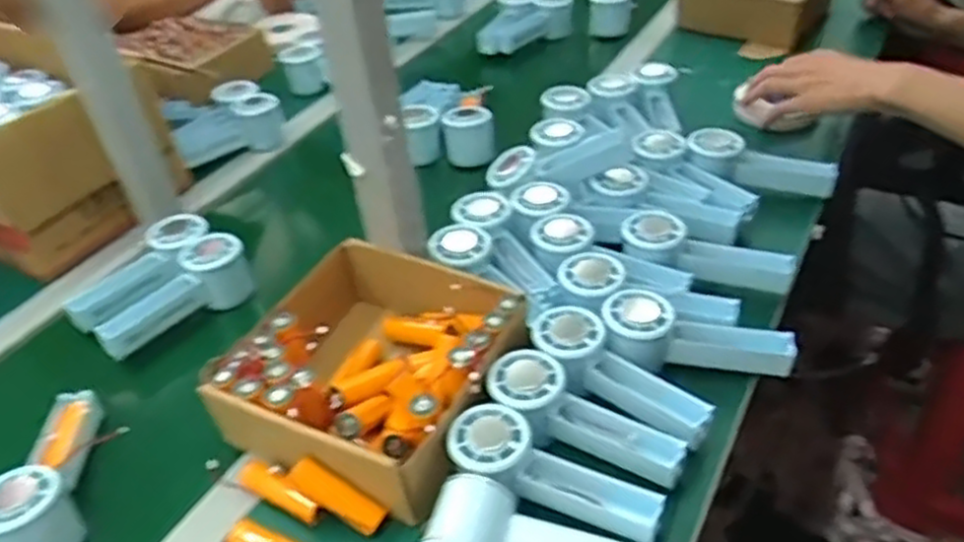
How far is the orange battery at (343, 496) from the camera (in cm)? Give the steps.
Opposite edges: (293, 466), (381, 525)
Actual size ~ 7.5 cm
Apparent size = sqrt((381 - 293)**2 + (525 - 466)**2) = 106 px
Focal length ~ 750 px
Depth = focal length * actual size / apparent size = 750 * 7.5 / 106 = 53.1 cm
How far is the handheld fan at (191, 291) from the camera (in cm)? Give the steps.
Opposite edges: (93, 330), (247, 259)
Actual size ~ 16.5 cm
Apparent size = sqrt((247 - 93)**2 + (330 - 259)**2) = 170 px
Depth = focal length * actual size / apparent size = 750 * 16.5 / 170 = 72.8 cm
